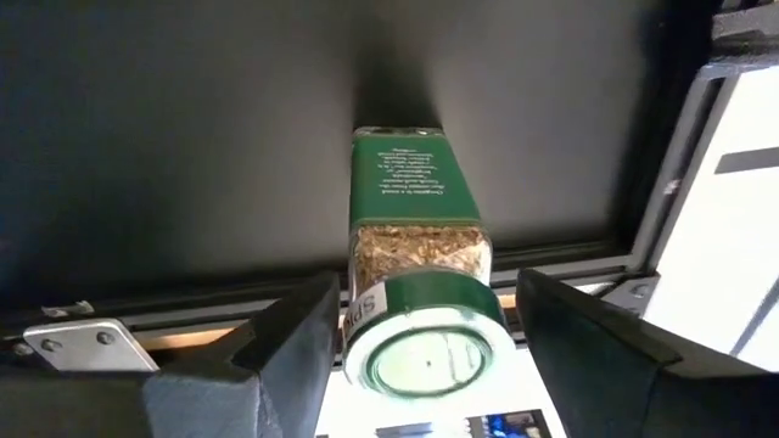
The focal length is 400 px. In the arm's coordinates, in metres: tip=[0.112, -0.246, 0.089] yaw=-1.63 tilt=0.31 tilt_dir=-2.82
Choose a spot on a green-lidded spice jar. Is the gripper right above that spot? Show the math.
Green-lidded spice jar: pixel (414, 208)
Spot straight below the gripper: (433, 288)
Offset right in the picture: about -0.002 m
Offset up in the picture: about 0.012 m
Picture right, in the arm's axes = (cos(yaw), sin(yaw)) = (cos(-1.63), sin(-1.63)) = (-0.059, -0.998)
Picture up, in the arm's axes = (-sin(yaw), cos(yaw)) = (0.998, -0.059)
Move = offset right * picture right + offset up * picture up = -0.002 * (-0.059, -0.998) + 0.012 * (0.998, -0.059) = (0.012, 0.001) m
New position = tip + move = (0.112, -0.246) + (0.012, 0.001) = (0.124, -0.245) m
Distance to move = sqrt(0.012^2 + 0.001^2) = 0.012 m
Lined up (within 0.02 m)? 0.012 < 0.02, so yes
